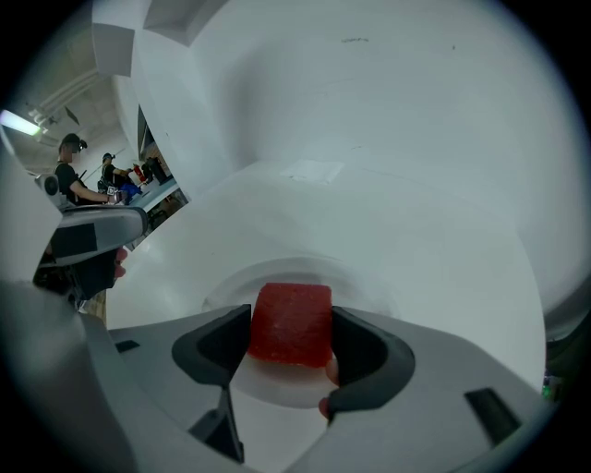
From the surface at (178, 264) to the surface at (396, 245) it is 13 in.
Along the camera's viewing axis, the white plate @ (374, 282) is 5 in out.
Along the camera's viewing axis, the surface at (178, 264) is 7 in out.
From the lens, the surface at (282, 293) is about 4 in away.
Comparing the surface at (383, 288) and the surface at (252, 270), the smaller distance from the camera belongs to the surface at (383, 288).
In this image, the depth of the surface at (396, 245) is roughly 6 in.
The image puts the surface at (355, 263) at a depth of 6 in.
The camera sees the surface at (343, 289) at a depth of 5 in.
